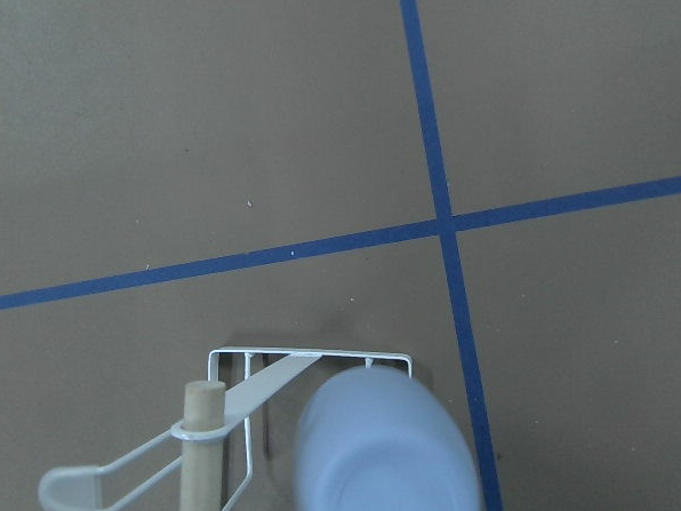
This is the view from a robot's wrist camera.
Give the 3D distance separating the surface at (386, 167) and the surface at (459, 468). -> roughly 7.6 inches
Which object, the surface at (634, 484) or the surface at (61, 290), has more distance to the camera? -> the surface at (61, 290)
Say the depth of the surface at (563, 273). -> roughly 12.5 inches
what is distance of the surface at (3, 97) to the camera -> roughly 15.2 inches
